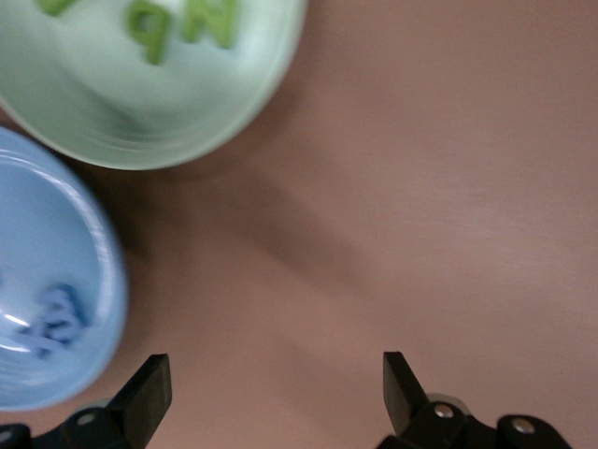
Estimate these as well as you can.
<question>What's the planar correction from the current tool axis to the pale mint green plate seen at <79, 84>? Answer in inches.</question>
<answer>Left: 4.9 inches, then up: 5.5 inches</answer>
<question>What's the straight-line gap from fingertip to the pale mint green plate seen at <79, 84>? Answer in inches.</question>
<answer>7.9 inches</answer>
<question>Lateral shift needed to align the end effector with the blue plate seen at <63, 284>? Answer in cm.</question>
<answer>Left: 15.7 centimetres</answer>
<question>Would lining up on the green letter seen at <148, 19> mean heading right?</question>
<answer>No</answer>
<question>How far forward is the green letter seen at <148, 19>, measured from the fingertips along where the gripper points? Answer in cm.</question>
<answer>6.8 centimetres</answer>
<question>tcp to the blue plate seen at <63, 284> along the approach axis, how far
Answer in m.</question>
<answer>0.093 metres</answer>
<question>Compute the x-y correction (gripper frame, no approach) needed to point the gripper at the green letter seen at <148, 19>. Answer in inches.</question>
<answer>Left: 3.1 inches, then up: 6.9 inches</answer>
